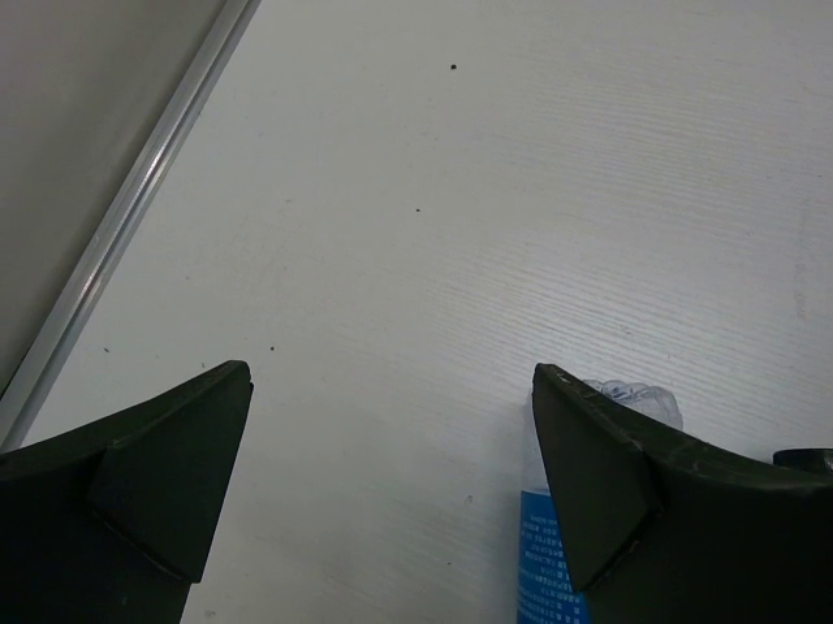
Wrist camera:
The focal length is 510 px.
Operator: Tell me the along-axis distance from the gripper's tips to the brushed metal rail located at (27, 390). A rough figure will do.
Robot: 93 mm
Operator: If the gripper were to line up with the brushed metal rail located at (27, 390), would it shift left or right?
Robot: left
